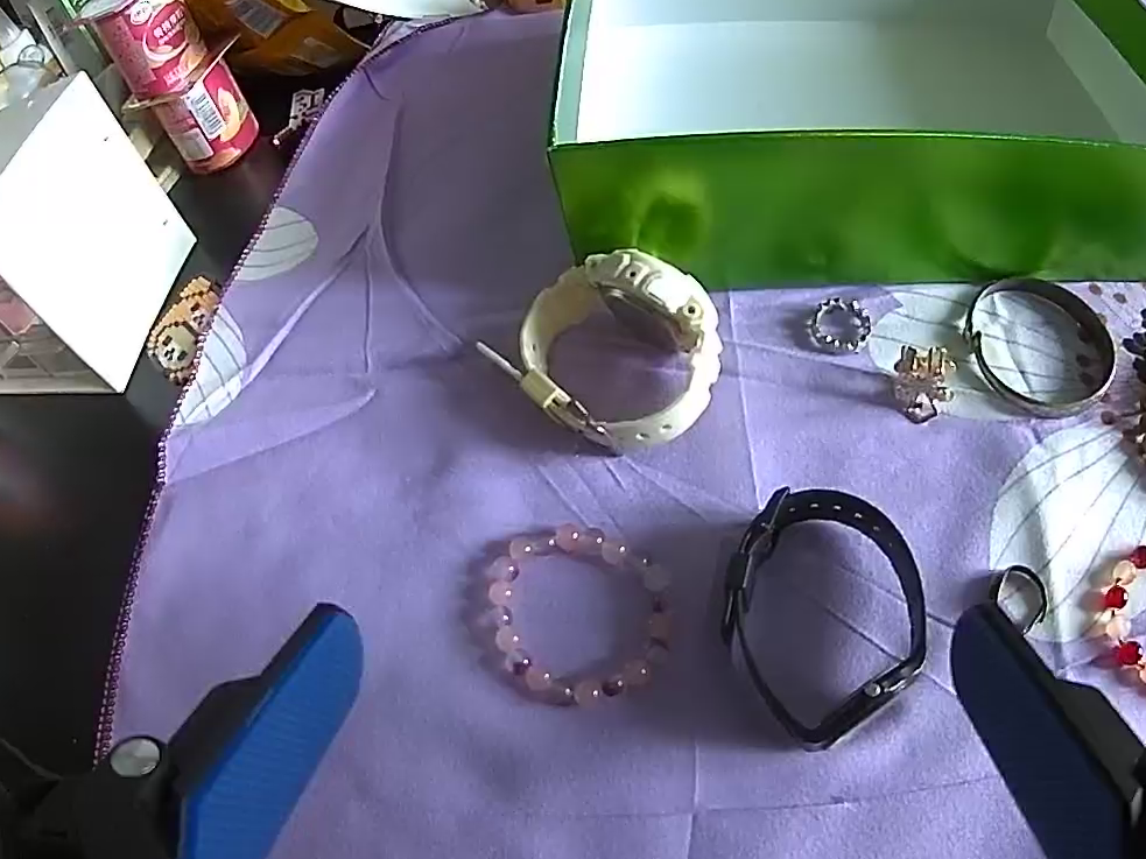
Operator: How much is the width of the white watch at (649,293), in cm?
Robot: Roughly 6.1 centimetres.
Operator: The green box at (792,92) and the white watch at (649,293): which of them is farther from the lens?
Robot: The green box.
